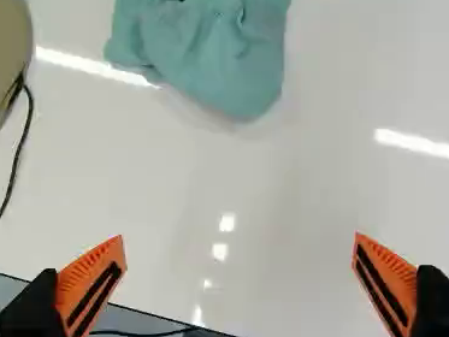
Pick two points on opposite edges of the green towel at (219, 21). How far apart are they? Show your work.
Actual size ≈ 21.1 cm
Opposite edges: (114, 7), (283, 30)
Size in the image = sqrt((283 - 114)^2 + (30 - 7)^2) = 171 px
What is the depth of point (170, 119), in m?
0.345
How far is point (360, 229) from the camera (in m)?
0.316
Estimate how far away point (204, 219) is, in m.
0.323
